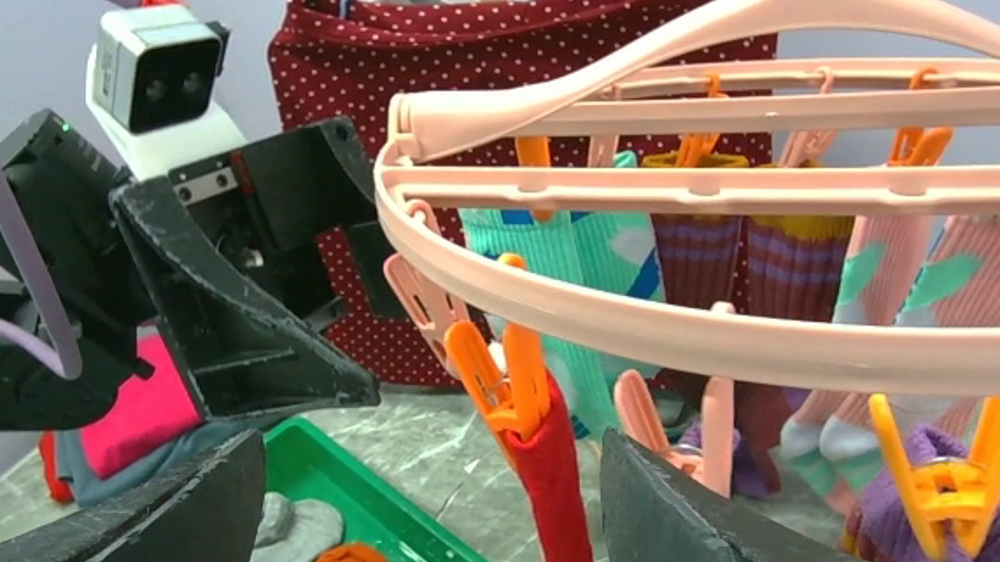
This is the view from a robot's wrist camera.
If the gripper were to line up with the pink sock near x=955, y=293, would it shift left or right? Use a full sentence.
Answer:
The pink sock near x=955, y=293 is positioned to the gripper's right.
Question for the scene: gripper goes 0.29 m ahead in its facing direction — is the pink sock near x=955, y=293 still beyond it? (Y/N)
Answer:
N
